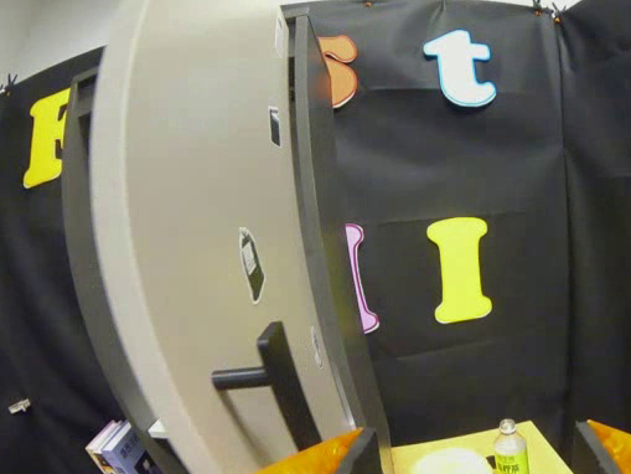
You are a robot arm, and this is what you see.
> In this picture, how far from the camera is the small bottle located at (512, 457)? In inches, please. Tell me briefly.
About 22.4 in from the camera.
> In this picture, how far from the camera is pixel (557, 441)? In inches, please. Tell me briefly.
About 43.2 in from the camera.
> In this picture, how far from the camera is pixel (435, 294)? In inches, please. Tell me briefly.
About 42.3 in from the camera.
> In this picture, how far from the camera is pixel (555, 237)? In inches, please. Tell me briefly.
About 41.5 in from the camera.
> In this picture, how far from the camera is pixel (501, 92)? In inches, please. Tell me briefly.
About 40.9 in from the camera.
